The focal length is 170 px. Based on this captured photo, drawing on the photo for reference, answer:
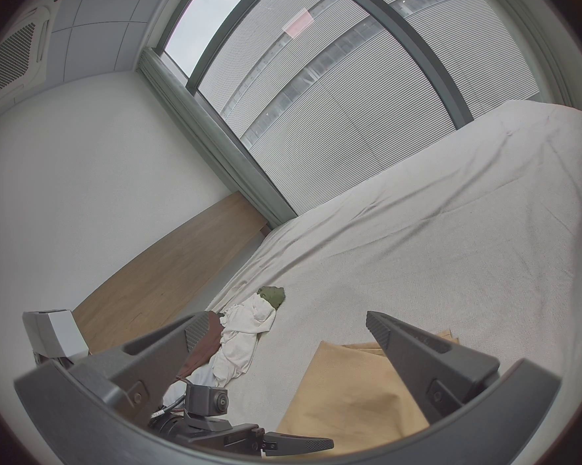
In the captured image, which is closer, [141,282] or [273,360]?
[273,360]

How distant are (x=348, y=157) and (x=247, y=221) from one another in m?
0.903

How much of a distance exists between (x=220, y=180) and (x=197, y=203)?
13.83 inches

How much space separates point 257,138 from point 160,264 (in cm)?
113.1

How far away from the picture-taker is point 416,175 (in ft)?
1.820

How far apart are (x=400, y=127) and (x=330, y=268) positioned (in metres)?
0.980

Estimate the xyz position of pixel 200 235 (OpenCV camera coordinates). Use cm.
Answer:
(-60.5, 2.4, 105.8)

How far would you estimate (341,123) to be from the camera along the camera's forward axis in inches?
37.54

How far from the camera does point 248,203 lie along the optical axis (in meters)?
1.458

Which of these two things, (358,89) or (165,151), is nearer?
(358,89)

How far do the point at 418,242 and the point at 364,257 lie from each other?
136mm

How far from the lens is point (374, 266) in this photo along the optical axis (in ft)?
1.179

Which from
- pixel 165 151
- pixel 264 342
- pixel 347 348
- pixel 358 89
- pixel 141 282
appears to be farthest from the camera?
pixel 165 151

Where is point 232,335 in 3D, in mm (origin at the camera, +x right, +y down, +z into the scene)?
(-157, 283, 411)

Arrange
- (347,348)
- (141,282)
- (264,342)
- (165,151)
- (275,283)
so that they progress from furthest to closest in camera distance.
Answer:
1. (165,151)
2. (141,282)
3. (275,283)
4. (264,342)
5. (347,348)

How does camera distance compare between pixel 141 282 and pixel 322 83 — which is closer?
pixel 141 282

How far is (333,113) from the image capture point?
0.940 metres

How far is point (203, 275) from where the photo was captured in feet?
3.171

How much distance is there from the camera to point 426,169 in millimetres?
532

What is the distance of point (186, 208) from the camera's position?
110.7 centimetres

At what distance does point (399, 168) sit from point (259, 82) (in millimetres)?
1118

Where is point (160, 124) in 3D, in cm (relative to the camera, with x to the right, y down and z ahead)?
(-116.6, -96.3, 112.2)

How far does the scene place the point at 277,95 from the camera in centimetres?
99.8
